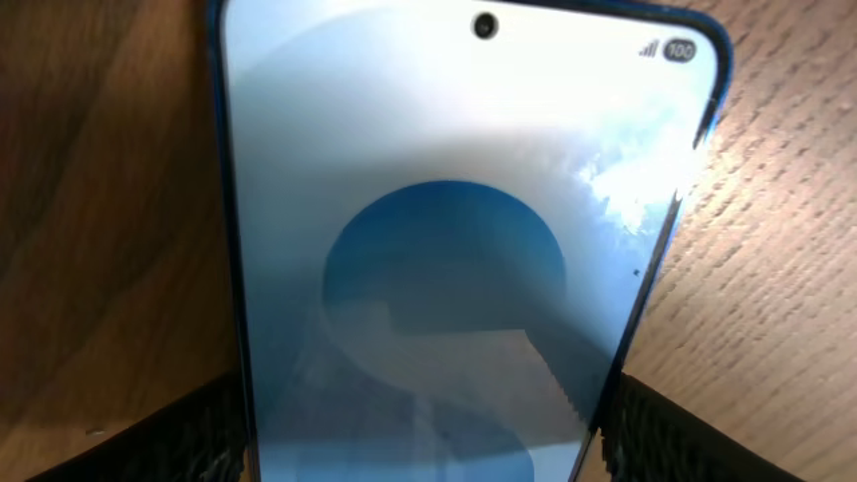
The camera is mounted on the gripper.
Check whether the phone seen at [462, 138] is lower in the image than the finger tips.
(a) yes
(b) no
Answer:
(b) no
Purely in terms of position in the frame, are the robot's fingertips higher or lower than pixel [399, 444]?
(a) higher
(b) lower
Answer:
(a) higher
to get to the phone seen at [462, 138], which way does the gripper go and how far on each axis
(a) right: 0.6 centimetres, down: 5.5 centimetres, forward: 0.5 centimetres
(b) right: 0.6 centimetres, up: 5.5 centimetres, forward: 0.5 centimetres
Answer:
(b) right: 0.6 centimetres, up: 5.5 centimetres, forward: 0.5 centimetres
